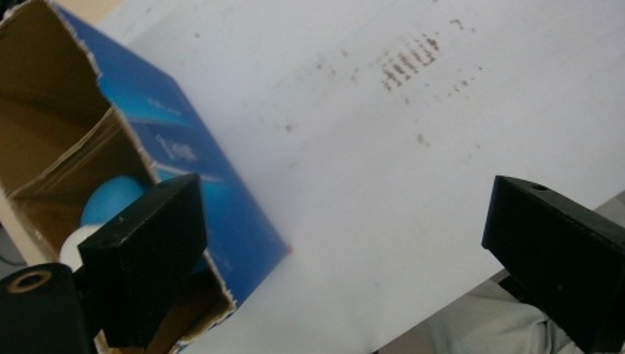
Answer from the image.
Input: Along the viewing direction, how far away is pixel <372, 180>, in mm?
Output: 350 mm.
Input: When you look at this photo, can you tell me which of the two, the blue ball at <111, 199> or the box at <184, 148>, is positioned farther away from the camera that took it?
Output: The box.
Input: How distant is the blue ball at <111, 199> from the box at <184, 148>, in mm?
Output: 76 mm.
Input: Estimate the distance from the camera to pixel <441, 96>. Report lengths in mm.
Output: 342 mm.
Input: Compute the depth of pixel <308, 152> in camera coordinates. Report lengths in mm.
Output: 357 mm.
